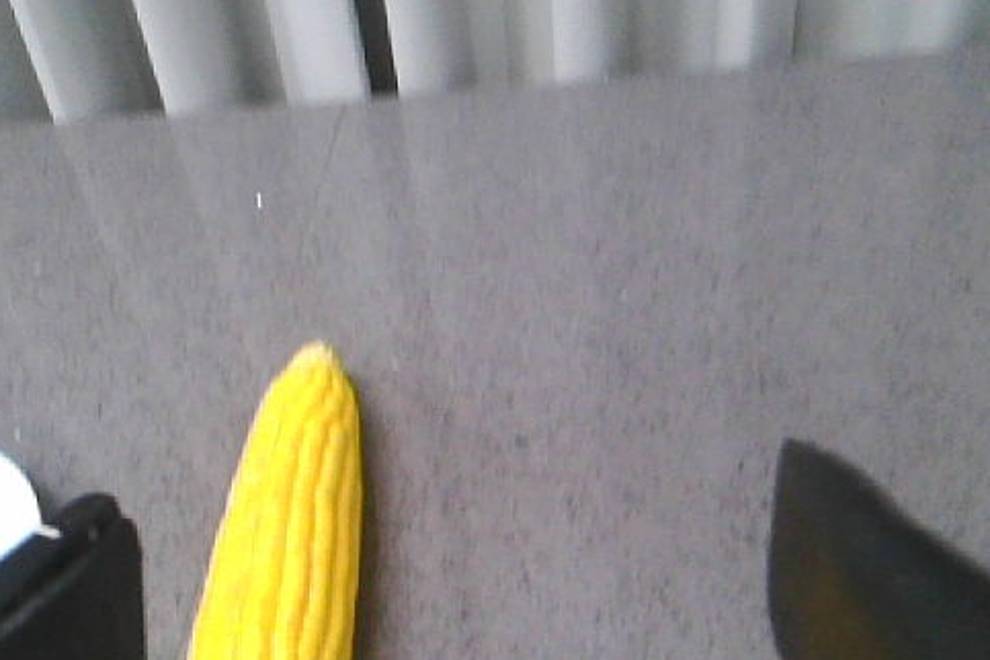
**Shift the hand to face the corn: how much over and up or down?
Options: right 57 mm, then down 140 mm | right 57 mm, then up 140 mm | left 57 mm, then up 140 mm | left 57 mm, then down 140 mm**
left 57 mm, then down 140 mm

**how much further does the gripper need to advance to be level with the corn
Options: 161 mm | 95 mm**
161 mm

